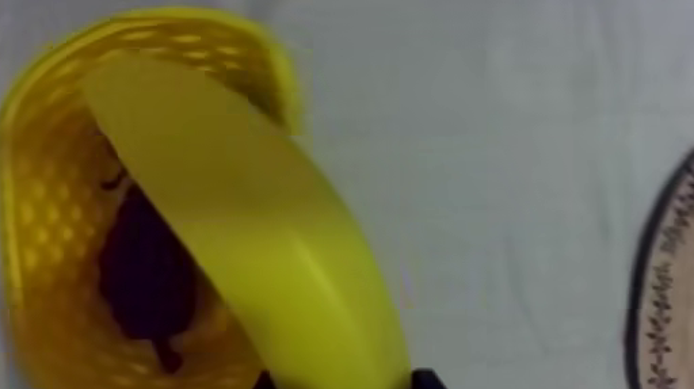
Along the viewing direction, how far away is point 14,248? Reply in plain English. I'd say 27.0 centimeters.
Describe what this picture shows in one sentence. A robot's gripper holds a yellow banana-shaped object over a yellow basket with a dark purple object inside, on a pale surface with part of a dark-rimmed round item at the right edge.
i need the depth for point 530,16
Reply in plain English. 35.7 centimeters or so.
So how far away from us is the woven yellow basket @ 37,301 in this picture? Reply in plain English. Roughly 27.6 centimeters from the viewpoint.
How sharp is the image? Somewhat blurry and soft
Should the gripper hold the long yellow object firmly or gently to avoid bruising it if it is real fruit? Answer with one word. Gently
